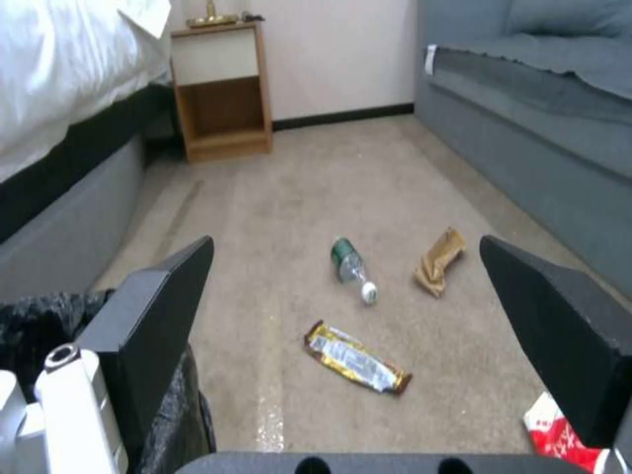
* **nearer item, point (178,77) vs point (342,61):** Point (178,77).
* **more distant: point (139,119) or point (322,255):** Point (139,119).
* **point (486,160) depth (from camera):** 109.9 centimeters.
* **point (523,417) to point (378,442) dist:** 22.5 centimeters.
